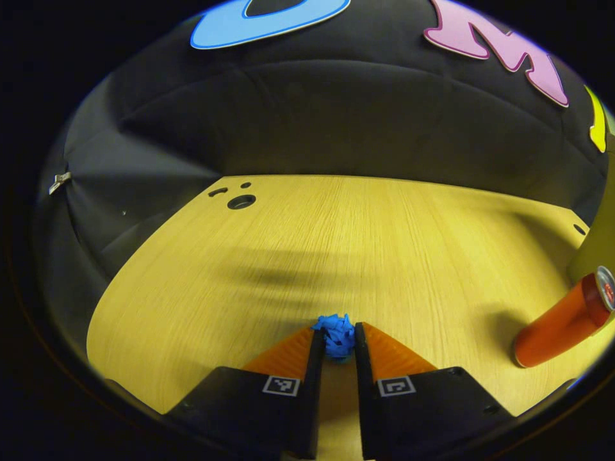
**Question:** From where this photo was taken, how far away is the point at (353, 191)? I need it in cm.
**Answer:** 34.4 cm.

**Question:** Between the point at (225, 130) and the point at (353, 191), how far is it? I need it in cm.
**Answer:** 27.9 cm.

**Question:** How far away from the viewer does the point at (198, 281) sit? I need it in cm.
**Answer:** 20.5 cm.

